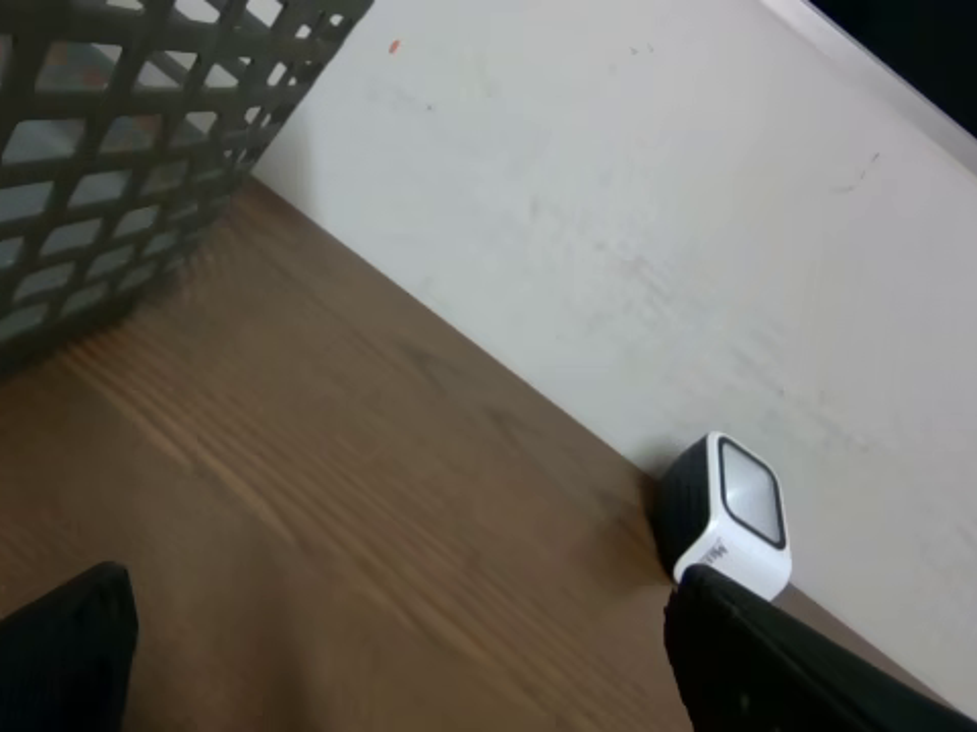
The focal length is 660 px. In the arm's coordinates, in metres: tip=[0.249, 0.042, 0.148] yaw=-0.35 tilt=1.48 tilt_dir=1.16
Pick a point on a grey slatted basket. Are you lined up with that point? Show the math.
Grey slatted basket: at (1, 145)
Spot straight below the gripper: below the picture
Error right in the picture: about -0.103 m
Error up in the picture: about 0.104 m
Picture right, in the arm's axes = (cos(yaw), sin(yaw)) = (cos(-0.35), sin(-0.35)) = (0.939, -0.343)
Picture up, in the arm's axes = (-sin(yaw), cos(yaw)) = (0.343, 0.939)
Move = error right * picture right + error up * picture up = -0.103 * (0.939, -0.343) + 0.104 * (0.343, 0.939) = (-0.061, 0.133) m
Target = tip + move = (0.249, 0.042) + (-0.061, 0.133) = (0.188, 0.175) m
Distance to move = sqrt((-0.061)^2 + 0.133^2) = 0.146 m
Lined up (within 0.02 m)? 0.146 >= 0.02, so no
